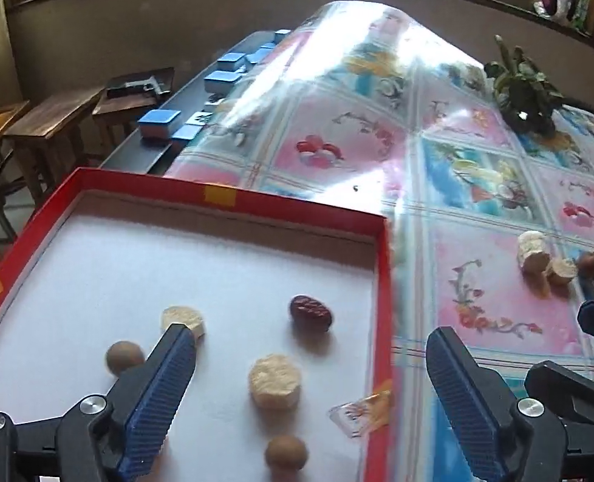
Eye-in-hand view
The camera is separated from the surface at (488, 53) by 113.6 cm.
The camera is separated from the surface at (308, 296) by 22.8 cm.
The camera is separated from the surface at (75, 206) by 28.3 cm.
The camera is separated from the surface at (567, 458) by 5.6 cm.
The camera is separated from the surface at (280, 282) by 25.3 cm.
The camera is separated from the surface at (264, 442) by 17.7 cm.
